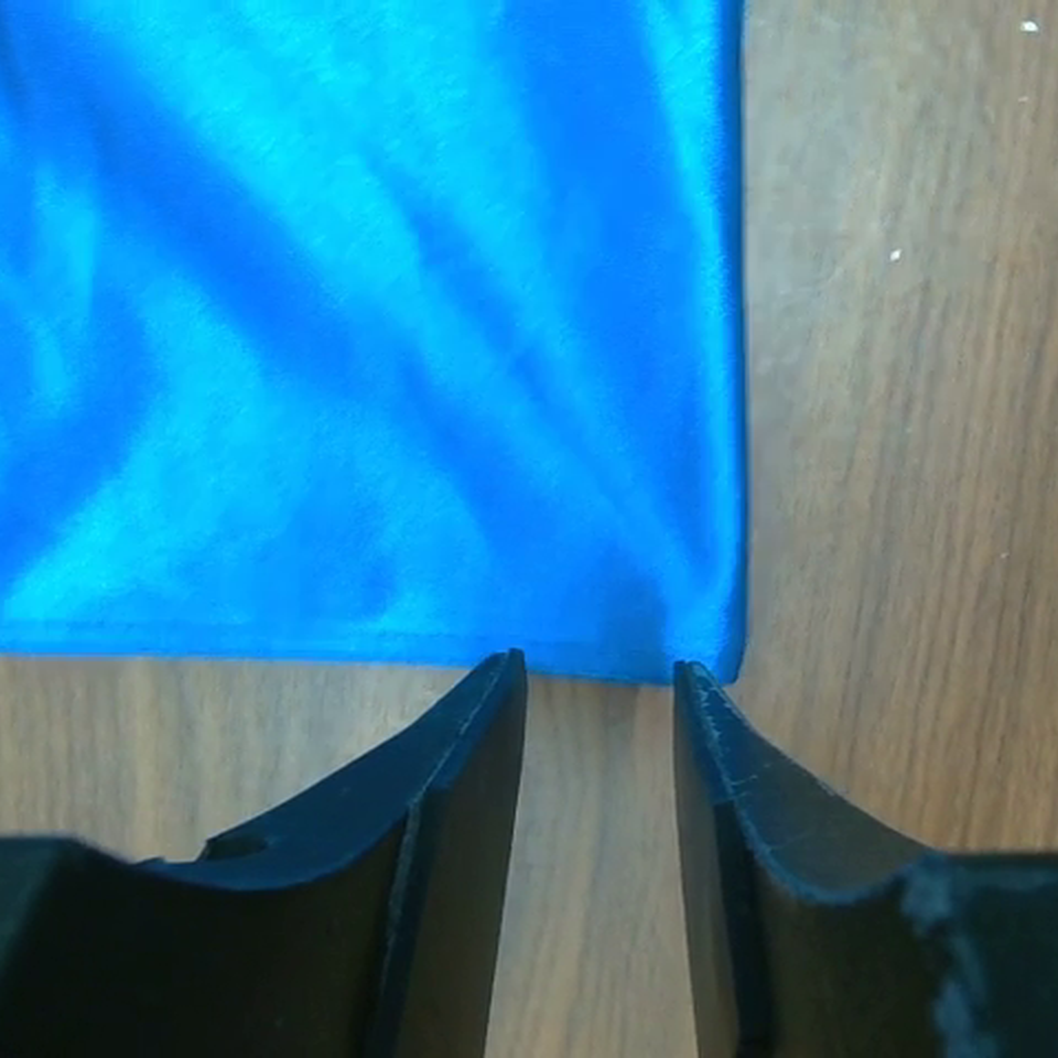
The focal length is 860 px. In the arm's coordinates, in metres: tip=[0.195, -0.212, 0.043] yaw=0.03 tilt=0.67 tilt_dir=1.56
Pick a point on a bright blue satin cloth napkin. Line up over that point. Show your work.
Bright blue satin cloth napkin: at (333, 307)
Going straight down, the gripper lands at: (598, 632)
Error right in the image ≈ -0.049 m
Error up in the image ≈ 0.064 m
Image right, in the arm's axes = (cos(yaw), sin(yaw)) = (cos(0.03), sin(0.03)) = (1.000, 0.030)
Image up, in the arm's axes = (-sin(yaw), cos(yaw)) = (-0.030, 1.000)
Move = error right × image right + error up × image up = -0.049 × (1.000, 0.030) + 0.064 × (-0.030, 1.000) = (-0.051, 0.063) m
Target = tip + move = (0.195, -0.212) + (-0.051, 0.063) = (0.144, -0.149) m
Distance to move = √((-0.051)² + 0.063²) = 0.081 m
Lined up to begin with (within 0.02 m)? 0.081 ≥ 0.02, so no
